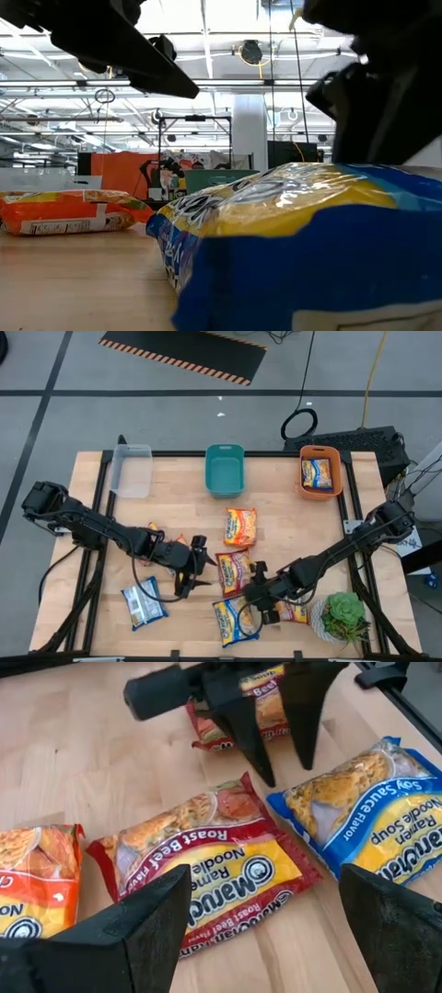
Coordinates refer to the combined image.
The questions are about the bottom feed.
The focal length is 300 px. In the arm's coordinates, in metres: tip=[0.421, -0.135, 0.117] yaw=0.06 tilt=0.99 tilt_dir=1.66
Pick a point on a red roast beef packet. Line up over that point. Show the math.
Red roast beef packet: at (211, 869)
Spot straight below the gripper: (265, 959)
Gap right in the image ≈ -0.035 m
Gap up in the image ≈ 0.052 m
Image right, in the arm's axes = (cos(yaw), sin(yaw)) = (cos(0.06), sin(0.06)) = (0.998, 0.060)
Image up, in the arm's axes = (-sin(yaw), cos(yaw)) = (-0.060, 0.998)
Move = gap right × image right + gap up × image up = -0.035 × (0.998, 0.060) + 0.052 × (-0.060, 0.998) = (-0.038, 0.050) m
Target = tip + move = (0.421, -0.135) + (-0.038, 0.050) = (0.383, -0.085) m
Distance to move = √((-0.038)² + 0.050²) = 0.063 m
Already lined up (within 0.02 m)? 0.063 ≥ 0.02, so no
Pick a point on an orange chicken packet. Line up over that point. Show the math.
Orange chicken packet: at (0, 882)
Spot straight below the gripper: (265, 959)
Gap right in the image ≈ -0.188 m
Gap up in the image ≈ 0.047 m
Image right, in the arm's axes = (cos(yaw), sin(yaw)) = (cos(0.06), sin(0.06)) = (0.998, 0.060)
Image up, in the arm's axes = (-sin(yaw), cos(yaw)) = (-0.060, 0.998)
Move = gap right × image right + gap up × image up = -0.188 × (0.998, 0.060) + 0.047 × (-0.060, 0.998) = (-0.190, 0.036) m
Target = tip + move = (0.421, -0.135) + (-0.190, 0.036) = (0.231, -0.099) m
Distance to move = √((-0.190)² + 0.036²) = 0.193 m
Already lined up (within 0.02 m)? 0.193 ≥ 0.02, so no
